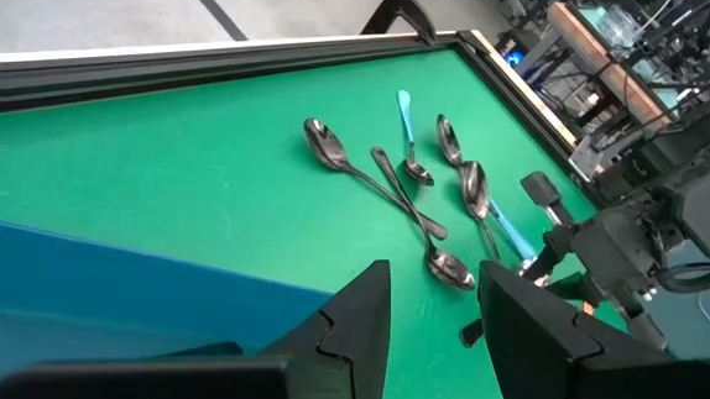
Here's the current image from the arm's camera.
From the fingertips, the distance to the dark grey spoon at (x=473, y=174) comes to 0.356m.
